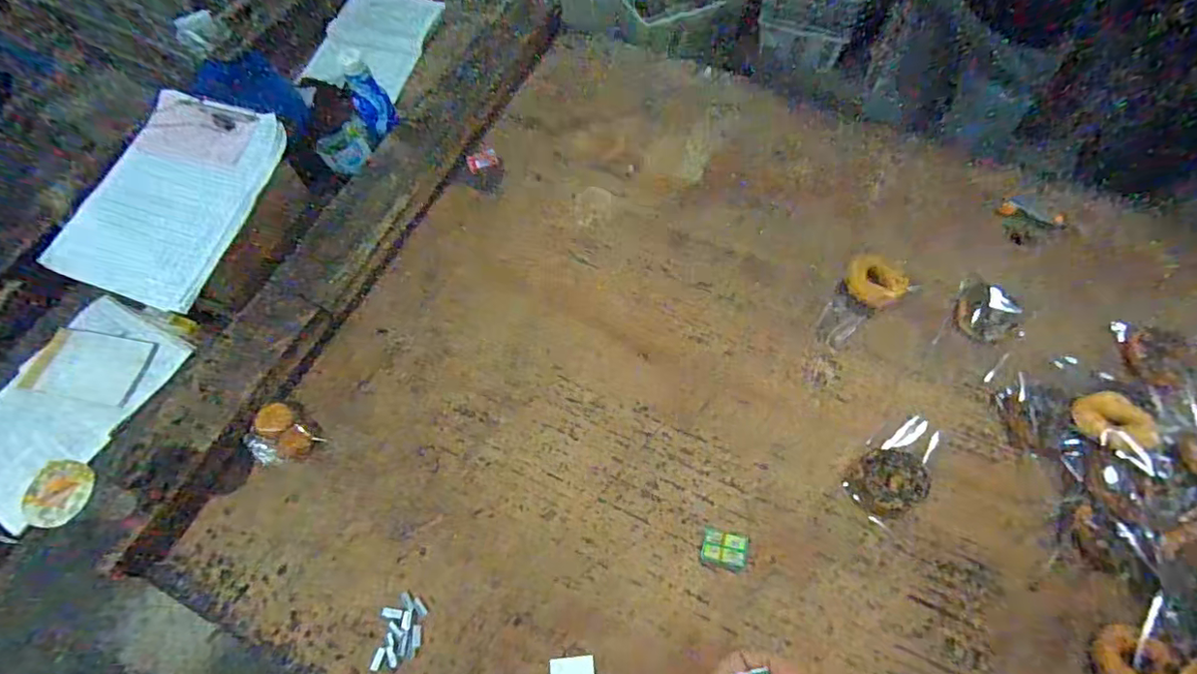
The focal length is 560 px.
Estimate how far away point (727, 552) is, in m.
0.71
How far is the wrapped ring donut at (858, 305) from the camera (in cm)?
86.5
